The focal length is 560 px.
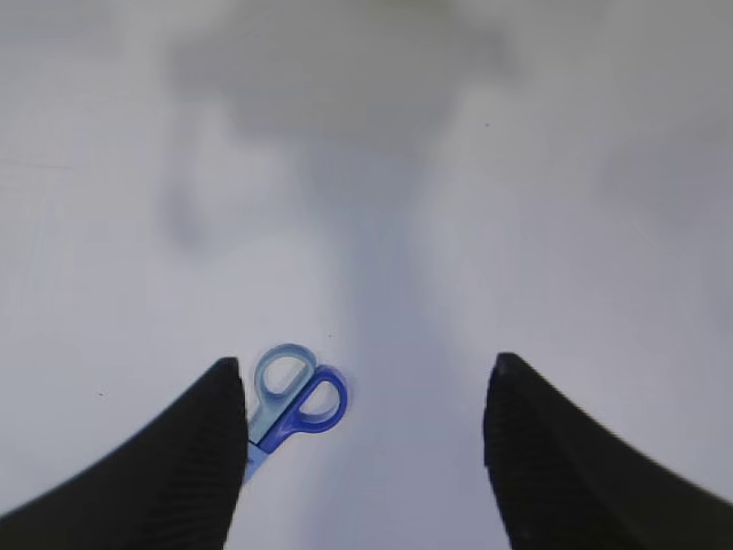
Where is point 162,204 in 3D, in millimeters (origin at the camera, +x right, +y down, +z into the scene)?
(-104, -24, 282)

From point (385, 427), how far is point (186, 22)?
23.5cm

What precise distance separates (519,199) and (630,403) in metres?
0.141

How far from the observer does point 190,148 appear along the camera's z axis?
280 mm

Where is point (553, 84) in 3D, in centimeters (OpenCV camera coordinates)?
(9.7, -8.9, 29.7)

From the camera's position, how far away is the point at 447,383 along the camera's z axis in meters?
0.318

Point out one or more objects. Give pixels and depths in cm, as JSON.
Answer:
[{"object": "blue scissors", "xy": [292, 402], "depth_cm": 30.1}]

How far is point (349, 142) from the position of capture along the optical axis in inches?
11.38

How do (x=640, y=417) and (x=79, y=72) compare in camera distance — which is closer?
(x=79, y=72)

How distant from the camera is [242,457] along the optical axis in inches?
4.48

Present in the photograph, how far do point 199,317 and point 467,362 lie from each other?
148 millimetres

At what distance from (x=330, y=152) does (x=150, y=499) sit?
233 millimetres

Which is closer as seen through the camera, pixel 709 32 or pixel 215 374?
pixel 215 374

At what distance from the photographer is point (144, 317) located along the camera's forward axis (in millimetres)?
291

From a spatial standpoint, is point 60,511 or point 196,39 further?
point 196,39

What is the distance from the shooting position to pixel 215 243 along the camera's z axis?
289mm

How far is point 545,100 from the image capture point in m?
0.298

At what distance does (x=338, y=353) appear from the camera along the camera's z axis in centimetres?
30.7
